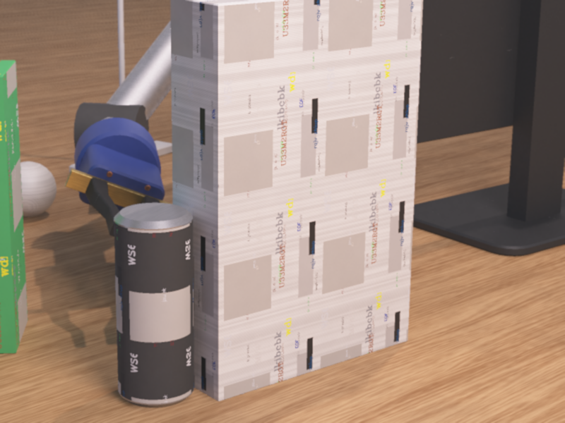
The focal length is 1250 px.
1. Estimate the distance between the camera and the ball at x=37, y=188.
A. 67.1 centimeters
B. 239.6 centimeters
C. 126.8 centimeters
C
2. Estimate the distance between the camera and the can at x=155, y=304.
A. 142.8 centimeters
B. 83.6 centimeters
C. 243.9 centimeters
B
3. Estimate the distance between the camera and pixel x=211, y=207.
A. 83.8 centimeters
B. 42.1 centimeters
A
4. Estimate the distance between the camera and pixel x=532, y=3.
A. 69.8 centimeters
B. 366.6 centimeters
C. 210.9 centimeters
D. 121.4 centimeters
D
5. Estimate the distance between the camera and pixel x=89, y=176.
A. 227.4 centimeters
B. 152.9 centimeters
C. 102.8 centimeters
C
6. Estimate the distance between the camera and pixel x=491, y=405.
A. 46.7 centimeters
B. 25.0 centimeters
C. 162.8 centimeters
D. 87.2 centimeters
D
